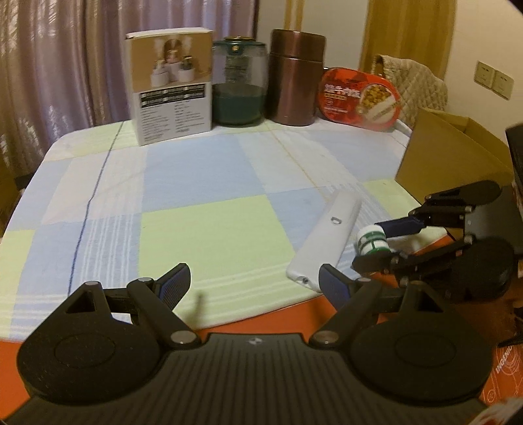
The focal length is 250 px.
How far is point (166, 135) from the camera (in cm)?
37.4
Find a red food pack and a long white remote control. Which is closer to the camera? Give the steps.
Red food pack: at (355, 98), depth ≈ 47.3 cm
Long white remote control: at (324, 245), depth ≈ 22.5 cm
Compare the depths: 22.5 < 47.3
Answer: long white remote control
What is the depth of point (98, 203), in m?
0.254
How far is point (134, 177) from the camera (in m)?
0.299
